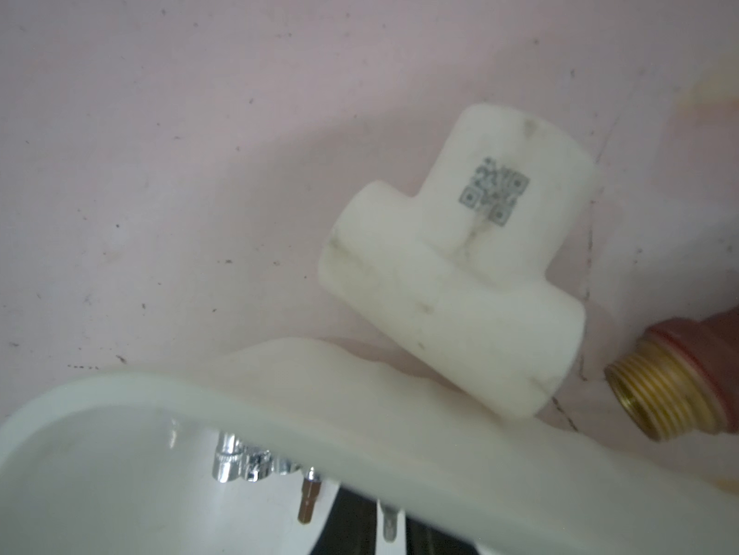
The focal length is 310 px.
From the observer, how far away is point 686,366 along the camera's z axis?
0.070 metres

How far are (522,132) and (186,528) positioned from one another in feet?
0.557

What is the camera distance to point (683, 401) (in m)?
0.070

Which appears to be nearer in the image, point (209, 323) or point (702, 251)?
point (702, 251)

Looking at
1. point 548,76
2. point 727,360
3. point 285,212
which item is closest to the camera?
point 727,360

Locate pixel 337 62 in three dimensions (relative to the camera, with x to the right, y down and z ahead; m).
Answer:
(-0.011, -0.069, 0.107)

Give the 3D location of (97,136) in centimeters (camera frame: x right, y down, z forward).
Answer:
(-11.1, -5.4, 13.3)

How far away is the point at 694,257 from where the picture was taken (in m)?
0.085

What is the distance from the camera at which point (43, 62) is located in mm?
137

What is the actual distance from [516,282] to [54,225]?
0.609 ft

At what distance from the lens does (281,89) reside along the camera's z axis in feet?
0.368

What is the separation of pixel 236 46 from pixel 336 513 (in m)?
0.140

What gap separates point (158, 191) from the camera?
128 mm

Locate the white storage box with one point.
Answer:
[381, 399]

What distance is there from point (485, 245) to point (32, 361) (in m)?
0.203

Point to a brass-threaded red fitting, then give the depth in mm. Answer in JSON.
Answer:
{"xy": [659, 388], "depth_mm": 73}

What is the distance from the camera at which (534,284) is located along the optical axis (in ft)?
0.226

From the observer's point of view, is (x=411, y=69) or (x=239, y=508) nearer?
(x=411, y=69)

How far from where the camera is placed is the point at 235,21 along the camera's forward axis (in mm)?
115

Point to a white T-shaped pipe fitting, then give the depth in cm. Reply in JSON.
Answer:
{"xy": [453, 269], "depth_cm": 6.7}
